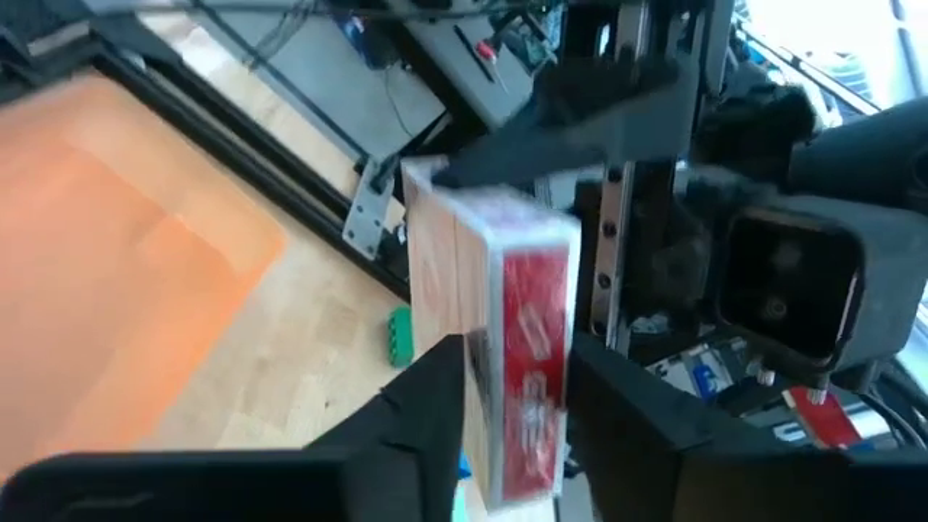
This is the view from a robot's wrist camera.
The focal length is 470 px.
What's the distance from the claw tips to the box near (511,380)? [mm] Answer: 16 mm
